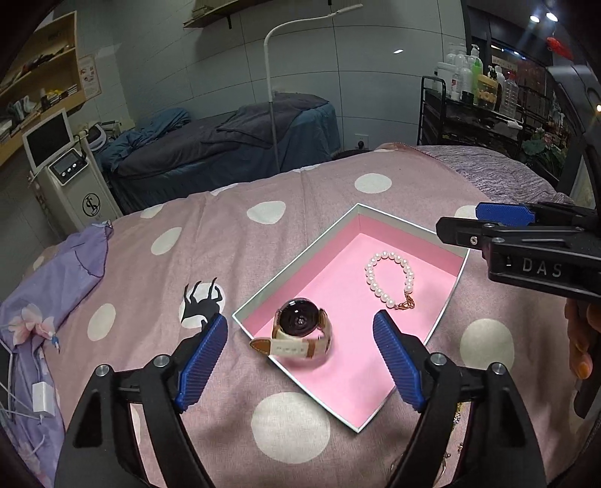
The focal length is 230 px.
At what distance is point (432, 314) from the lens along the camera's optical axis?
20.5 cm

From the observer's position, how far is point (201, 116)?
1.500 meters

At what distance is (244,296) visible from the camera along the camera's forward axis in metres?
0.267

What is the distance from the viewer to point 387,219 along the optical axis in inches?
10.04

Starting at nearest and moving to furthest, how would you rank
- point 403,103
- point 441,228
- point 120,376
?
point 120,376 < point 441,228 < point 403,103

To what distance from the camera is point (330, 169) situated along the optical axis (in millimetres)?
461

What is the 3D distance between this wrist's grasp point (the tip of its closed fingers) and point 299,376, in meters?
0.101

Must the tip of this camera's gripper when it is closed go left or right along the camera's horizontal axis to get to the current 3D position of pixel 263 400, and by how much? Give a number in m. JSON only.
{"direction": "left", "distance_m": 0.033}

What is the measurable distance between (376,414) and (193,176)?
1.097m

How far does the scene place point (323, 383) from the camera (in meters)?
0.184

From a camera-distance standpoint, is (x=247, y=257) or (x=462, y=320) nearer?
(x=462, y=320)

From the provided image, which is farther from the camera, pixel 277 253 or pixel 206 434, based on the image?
pixel 277 253

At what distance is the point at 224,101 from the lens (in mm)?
1355

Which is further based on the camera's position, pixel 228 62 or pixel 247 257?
pixel 228 62

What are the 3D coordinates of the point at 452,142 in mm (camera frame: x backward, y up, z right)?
(-599, 382, 526)

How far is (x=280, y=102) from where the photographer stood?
785mm

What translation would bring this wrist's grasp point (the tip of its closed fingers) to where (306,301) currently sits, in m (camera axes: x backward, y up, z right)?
(-0.081, -0.011, 0.006)

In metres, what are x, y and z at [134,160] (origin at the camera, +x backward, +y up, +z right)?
(-1.090, 0.583, -1.045)

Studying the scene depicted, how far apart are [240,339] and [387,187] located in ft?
1.069

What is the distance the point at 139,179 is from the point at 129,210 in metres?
0.393

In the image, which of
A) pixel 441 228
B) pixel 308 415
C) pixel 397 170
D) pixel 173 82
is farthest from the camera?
pixel 173 82

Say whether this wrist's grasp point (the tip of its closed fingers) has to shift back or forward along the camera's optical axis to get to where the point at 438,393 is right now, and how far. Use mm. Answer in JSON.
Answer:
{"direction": "back", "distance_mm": 75}

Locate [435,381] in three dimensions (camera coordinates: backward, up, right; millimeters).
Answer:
(-63, -47, 49)

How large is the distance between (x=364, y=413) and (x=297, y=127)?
2.870 feet

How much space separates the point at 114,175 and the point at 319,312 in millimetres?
1772

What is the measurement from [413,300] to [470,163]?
0.385m

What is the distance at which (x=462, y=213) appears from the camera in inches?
11.21
